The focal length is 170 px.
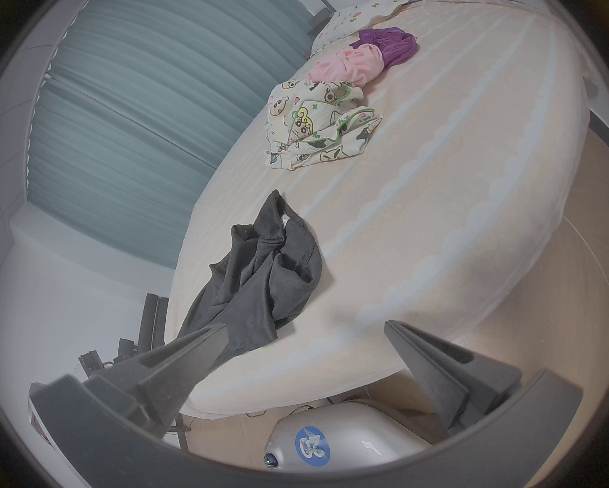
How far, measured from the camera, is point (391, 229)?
0.135m

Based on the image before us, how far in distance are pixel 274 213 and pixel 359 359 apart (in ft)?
0.681

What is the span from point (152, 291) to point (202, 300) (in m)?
2.171

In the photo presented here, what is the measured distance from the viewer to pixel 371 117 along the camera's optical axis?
193 millimetres

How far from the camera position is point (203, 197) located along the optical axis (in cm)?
111.5

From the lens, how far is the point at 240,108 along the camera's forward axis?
3.893 ft

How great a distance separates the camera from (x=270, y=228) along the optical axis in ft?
0.815

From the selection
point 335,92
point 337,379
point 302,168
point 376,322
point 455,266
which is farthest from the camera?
point 302,168

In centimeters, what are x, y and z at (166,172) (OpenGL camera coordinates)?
(-133.2, 68.4, -130.3)

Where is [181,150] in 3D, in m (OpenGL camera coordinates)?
(-1.123, 0.847, -1.232)

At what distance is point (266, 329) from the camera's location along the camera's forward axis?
14.9 centimetres

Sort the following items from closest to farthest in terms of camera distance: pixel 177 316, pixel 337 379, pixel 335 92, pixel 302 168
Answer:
pixel 337 379
pixel 335 92
pixel 302 168
pixel 177 316

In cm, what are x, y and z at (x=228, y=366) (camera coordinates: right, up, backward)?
(-11.6, -19.0, -21.7)

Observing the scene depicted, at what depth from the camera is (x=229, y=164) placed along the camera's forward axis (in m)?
0.814

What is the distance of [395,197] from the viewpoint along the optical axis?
0.142m

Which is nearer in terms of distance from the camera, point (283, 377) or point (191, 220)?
point (283, 377)

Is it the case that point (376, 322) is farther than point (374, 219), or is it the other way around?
point (374, 219)

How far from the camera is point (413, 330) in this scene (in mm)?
71

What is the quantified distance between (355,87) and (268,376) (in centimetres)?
42.6

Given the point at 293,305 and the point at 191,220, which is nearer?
the point at 293,305

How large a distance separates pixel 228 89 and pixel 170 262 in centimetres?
220.1

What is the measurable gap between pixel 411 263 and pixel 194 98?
1.792 m

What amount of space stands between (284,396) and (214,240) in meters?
0.430
